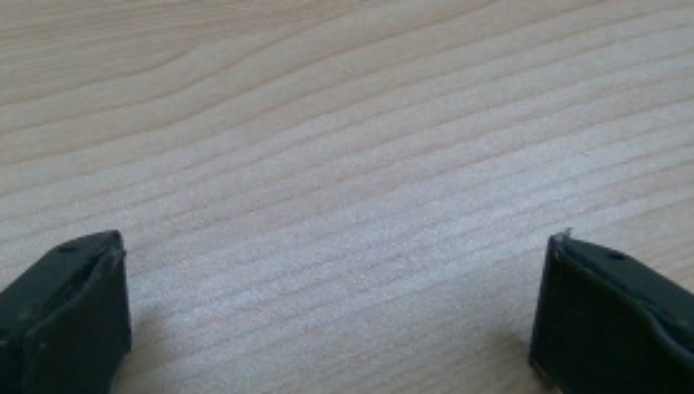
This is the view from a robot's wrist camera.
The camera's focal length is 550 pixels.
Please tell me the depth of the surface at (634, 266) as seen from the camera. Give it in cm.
8.4 cm.
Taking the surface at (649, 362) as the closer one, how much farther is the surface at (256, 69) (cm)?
7.1 cm.
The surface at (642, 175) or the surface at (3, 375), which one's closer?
The surface at (3, 375).
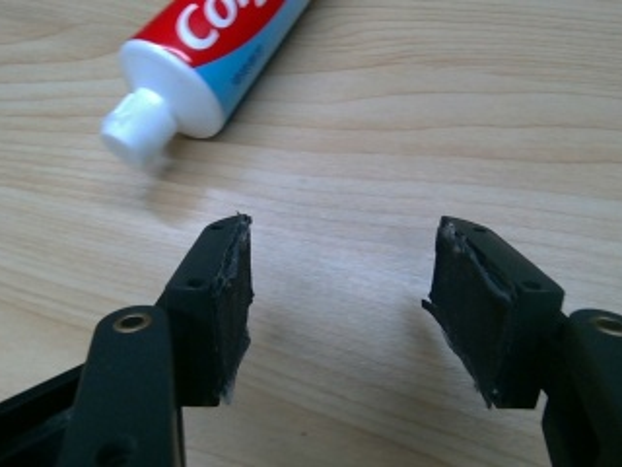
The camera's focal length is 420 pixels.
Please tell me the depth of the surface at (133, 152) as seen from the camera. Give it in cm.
12.2 cm.
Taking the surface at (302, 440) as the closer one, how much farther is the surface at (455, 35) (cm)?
6.3 cm.
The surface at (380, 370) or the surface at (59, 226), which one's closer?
The surface at (380, 370).
